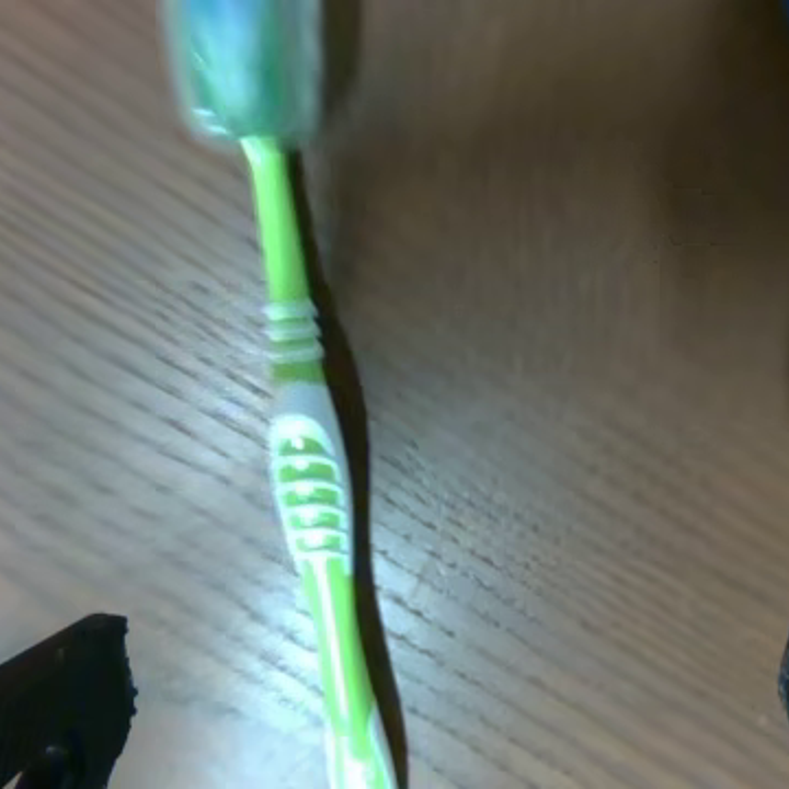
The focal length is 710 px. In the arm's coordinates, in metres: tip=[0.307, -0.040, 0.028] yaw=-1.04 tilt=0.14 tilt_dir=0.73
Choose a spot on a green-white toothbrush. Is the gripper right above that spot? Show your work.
Green-white toothbrush: pixel (244, 42)
Going straight down, the gripper lands at: (443, 498)
Gap right in the picture ≈ -0.028 m
Gap up in the picture ≈ 0.078 m
Picture right, in the arm's axes = (cos(yaw), sin(yaw)) = (cos(-1.04), sin(-1.04)) = (0.506, -0.862)
Picture up, in the arm's axes = (-sin(yaw), cos(yaw)) = (0.862, 0.506)
Move = gap right · picture right + gap up · picture up = -0.028 · (0.506, -0.862) + 0.078 · (0.862, 0.506) = (0.053, 0.064) m
New position = tip + move = (0.307, -0.040) + (0.053, 0.064) = (0.360, 0.024) m
Length of the move = √(0.053² + 0.064²) = 0.083 m
Lined up (within 0.02 m)? 0.083 ≥ 0.02, so no
